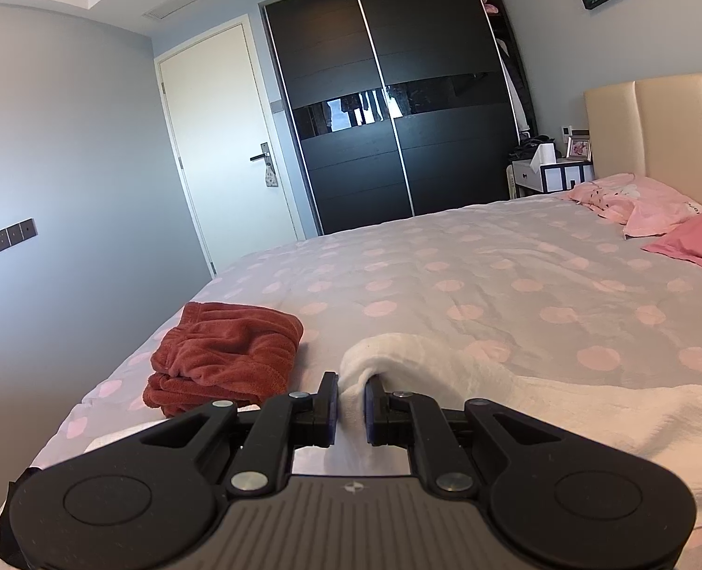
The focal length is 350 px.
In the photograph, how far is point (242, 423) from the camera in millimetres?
91

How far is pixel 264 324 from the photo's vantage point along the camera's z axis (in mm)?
557

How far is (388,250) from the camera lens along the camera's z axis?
1196 mm

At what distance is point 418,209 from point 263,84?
1.516 meters

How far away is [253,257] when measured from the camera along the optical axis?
1.641 m

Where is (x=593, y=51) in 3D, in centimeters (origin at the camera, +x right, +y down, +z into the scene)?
(129.4, -127.6, 121.4)

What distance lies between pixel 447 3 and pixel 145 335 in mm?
3163

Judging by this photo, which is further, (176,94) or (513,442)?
(176,94)

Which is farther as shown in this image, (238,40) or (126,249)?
(238,40)

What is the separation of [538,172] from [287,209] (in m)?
1.773

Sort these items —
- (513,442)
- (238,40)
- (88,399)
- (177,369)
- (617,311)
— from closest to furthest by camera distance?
(513,442), (177,369), (617,311), (88,399), (238,40)

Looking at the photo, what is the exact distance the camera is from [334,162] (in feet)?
8.165

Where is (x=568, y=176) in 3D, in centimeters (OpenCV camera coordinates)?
(120.3, -61.5, 160.4)

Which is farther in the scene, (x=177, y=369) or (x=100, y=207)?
(x=100, y=207)

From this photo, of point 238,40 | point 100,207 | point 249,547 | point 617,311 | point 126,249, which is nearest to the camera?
point 249,547

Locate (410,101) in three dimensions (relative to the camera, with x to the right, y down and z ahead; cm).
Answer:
(42.7, -133.8, 227.1)

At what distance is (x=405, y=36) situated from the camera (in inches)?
81.64

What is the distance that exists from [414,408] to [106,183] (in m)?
2.298

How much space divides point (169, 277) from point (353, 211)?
4.731 ft

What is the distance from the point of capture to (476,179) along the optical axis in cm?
241.9

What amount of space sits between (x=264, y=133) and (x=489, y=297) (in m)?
2.236

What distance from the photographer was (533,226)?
110.2 cm

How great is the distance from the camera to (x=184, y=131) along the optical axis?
2.396 meters
